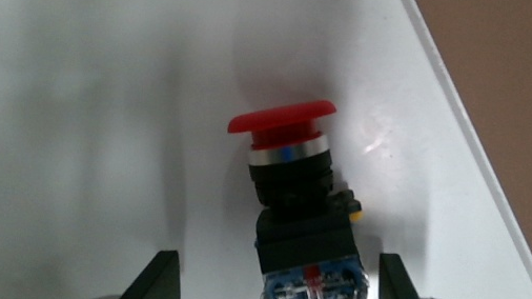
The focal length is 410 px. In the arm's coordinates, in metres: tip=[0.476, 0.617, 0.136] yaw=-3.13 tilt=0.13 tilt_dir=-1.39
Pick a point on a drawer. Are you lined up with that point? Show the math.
Drawer: pixel (129, 77)
Where the gripper would land: (282, 268)
Error right in the picture ≈ -0.060 m
Error up in the picture ≈ 0.078 m
Picture right, in the arm's axes = (cos(yaw), sin(yaw)) = (cos(-3.13), sin(-3.13)) = (-1.000, -0.012)
Picture up, in the arm's axes = (-sin(yaw), cos(yaw)) = (0.012, -1.000)
Move = error right × picture right + error up × picture up = -0.060 × (-1.000, -0.012) + 0.078 × (0.012, -1.000) = (0.061, -0.077) m
Target = tip + move = (0.476, 0.617) + (0.061, -0.077) = (0.537, 0.540) m
Length of the move = √(0.061² + (-0.077)²) = 0.098 m
Lined up (within 0.02 m)? 0.098 ≥ 0.02, so no
